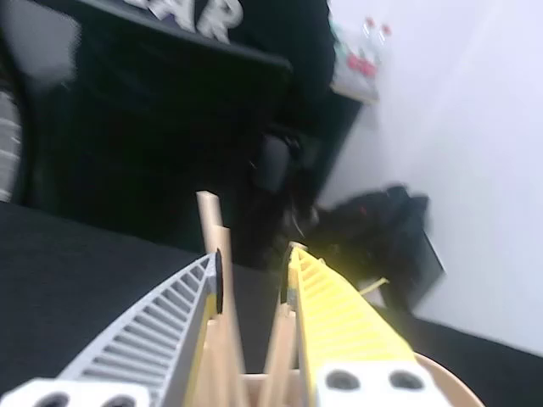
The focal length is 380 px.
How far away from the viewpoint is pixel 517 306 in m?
0.994

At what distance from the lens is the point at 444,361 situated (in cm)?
45.5

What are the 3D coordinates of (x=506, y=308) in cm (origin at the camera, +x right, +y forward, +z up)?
(65.2, 102.8, -29.3)

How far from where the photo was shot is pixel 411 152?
64.18 inches

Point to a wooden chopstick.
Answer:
[210,221]

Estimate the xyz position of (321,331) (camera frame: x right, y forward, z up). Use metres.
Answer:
(0.014, 0.092, -0.032)

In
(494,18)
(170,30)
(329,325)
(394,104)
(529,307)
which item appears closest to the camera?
(329,325)

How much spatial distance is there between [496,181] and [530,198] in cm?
14.3

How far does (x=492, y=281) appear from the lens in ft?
3.605

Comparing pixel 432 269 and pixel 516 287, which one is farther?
pixel 432 269

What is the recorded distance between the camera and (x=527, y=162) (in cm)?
105.2

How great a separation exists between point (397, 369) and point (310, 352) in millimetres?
18

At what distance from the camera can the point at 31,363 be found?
311mm

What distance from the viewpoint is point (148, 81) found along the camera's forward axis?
1.868 feet

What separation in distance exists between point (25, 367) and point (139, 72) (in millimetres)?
407

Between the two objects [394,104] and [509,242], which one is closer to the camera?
[509,242]

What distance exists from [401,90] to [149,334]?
5.716 ft

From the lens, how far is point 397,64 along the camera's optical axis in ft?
5.326
